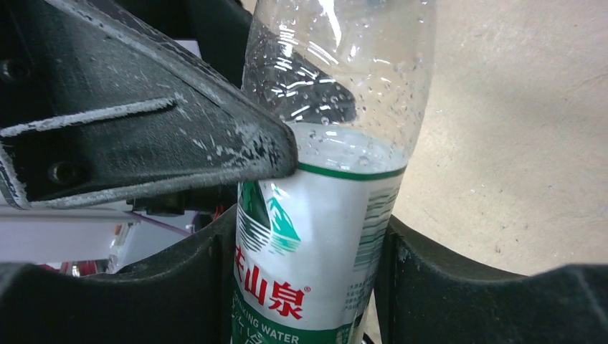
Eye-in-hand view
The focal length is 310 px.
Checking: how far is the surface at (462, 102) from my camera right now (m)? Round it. 0.29
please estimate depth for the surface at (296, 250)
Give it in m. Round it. 0.09
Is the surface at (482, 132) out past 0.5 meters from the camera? no
